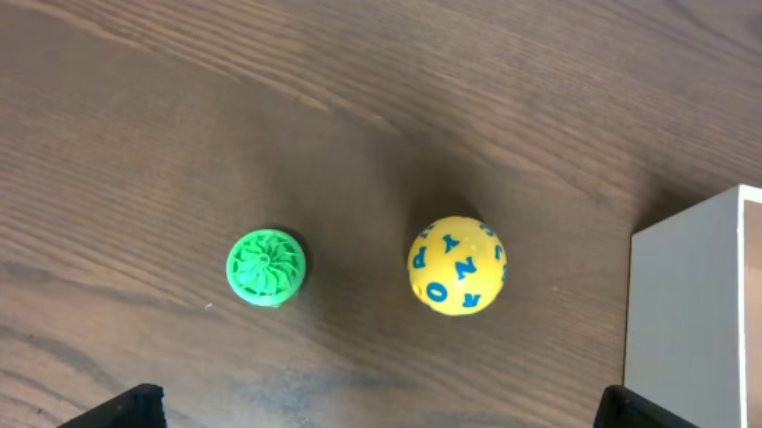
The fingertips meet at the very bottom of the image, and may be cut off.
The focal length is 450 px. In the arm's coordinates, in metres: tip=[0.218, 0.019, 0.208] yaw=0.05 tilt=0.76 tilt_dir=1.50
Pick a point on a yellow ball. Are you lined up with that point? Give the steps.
Yellow ball: pixel (458, 256)
Spot straight below the gripper: (334, 395)
Offset right in the image ≈ 0.070 m
Offset up in the image ≈ 0.082 m
Image right, in the arm's axes = (cos(yaw), sin(yaw)) = (cos(0.05), sin(0.05)) = (0.999, 0.050)
Image up, in the arm's axes = (-sin(yaw), cos(yaw)) = (-0.050, 0.999)
Move = offset right × image right + offset up × image up = 0.070 × (0.999, 0.050) + 0.082 × (-0.050, 0.999) = (0.066, 0.085) m
Target = tip + move = (0.218, 0.019) + (0.066, 0.085) = (0.284, 0.104) m
Distance to move = √(0.066² + 0.085²) = 0.108 m
Lined up (within 0.02 m)? 0.108 ≥ 0.02, so no
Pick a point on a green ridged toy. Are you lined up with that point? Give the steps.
Green ridged toy: pixel (267, 257)
Spot straight below the gripper: (334, 395)
Offset right in the image ≈ -0.048 m
Offset up in the image ≈ 0.086 m
Image right, in the arm's axes = (cos(yaw), sin(yaw)) = (cos(0.05), sin(0.05)) = (0.999, 0.050)
Image up, in the arm's axes = (-sin(yaw), cos(yaw)) = (-0.050, 0.999)
Move = offset right × image right + offset up × image up = -0.048 × (0.999, 0.050) + 0.086 × (-0.050, 0.999) = (-0.052, 0.084) m
Target = tip + move = (0.218, 0.019) + (-0.052, 0.084) = (0.166, 0.103) m
Distance to move = √((-0.052)² + 0.084²) = 0.099 m
Lined up (within 0.02 m)? 0.099 ≥ 0.02, so no
